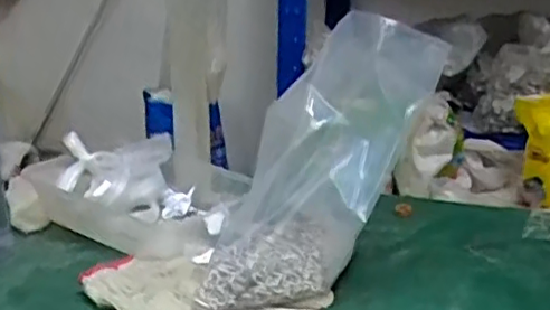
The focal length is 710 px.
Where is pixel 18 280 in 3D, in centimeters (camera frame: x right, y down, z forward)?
(-22.7, 11.2, 65.4)

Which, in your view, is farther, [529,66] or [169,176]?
[529,66]

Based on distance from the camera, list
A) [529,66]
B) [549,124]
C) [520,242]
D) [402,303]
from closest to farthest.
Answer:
[402,303]
[520,242]
[549,124]
[529,66]

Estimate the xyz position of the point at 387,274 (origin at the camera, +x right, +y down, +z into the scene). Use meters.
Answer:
(0.106, 0.113, 0.661)

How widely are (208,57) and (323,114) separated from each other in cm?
25.5

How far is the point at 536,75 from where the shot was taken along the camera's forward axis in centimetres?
189.7

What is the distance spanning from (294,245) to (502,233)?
9.82 inches

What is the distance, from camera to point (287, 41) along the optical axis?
82.19 inches

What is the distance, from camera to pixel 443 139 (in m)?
1.65

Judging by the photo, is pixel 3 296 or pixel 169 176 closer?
pixel 3 296

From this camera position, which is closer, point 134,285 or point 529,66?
point 134,285

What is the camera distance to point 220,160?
2.62 m

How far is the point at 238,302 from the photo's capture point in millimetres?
580

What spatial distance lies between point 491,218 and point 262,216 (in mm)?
263

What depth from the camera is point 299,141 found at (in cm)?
65.3

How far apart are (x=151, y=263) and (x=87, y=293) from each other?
7.1 cm

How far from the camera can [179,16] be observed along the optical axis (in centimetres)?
79.7

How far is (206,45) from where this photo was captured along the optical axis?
0.82 metres

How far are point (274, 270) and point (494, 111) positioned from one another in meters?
1.48

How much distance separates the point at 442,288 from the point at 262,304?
16.5 centimetres

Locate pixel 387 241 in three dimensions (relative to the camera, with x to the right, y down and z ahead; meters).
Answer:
(0.121, 0.092, 0.755)

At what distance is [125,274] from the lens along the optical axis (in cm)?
63.5

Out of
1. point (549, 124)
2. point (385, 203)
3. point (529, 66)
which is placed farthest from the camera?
point (529, 66)
